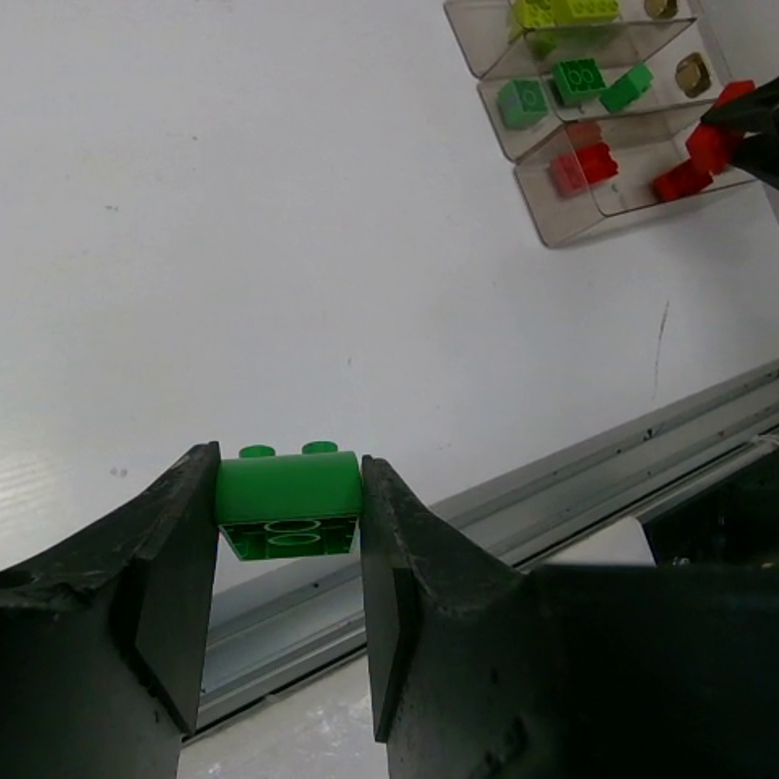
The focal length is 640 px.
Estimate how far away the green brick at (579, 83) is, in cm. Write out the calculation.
Physical size ≈ 3.9 cm
Endpoints: (570, 61), (587, 101)
Apparent size = √((587 − 570)² + (101 − 61)²) = 43 px
Distance from the camera = focal length × physical size ÷ apparent size = 640 × 3.9 ÷ 43 = 58.0 cm
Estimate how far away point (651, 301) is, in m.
0.559
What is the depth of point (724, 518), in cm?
51.4
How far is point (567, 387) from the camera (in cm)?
50.0
